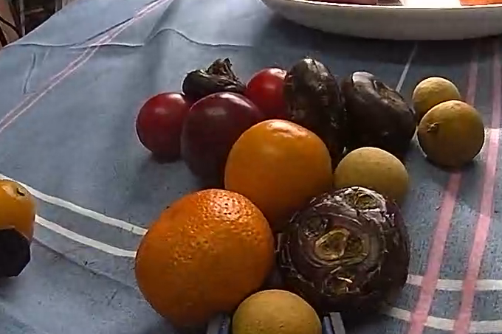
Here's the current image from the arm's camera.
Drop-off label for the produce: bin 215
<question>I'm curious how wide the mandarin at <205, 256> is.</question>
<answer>The mandarin at <205, 256> measures 4.3cm across.</answer>
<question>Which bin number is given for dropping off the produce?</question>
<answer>The produce should go to bin 215.</answer>
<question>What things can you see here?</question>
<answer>There are orange fruits, dark red round fruits, small yellowish-brown round items, dark wrinkled or layered produce, a tablecloth and part of a white plate.</answer>
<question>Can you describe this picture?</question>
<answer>A group of assorted round fruits and vegetables sits on a striped cloth, with the edge of a plate behind them.</answer>
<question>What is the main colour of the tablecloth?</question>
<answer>The tablecloth is mainly greyish blue.</answer>
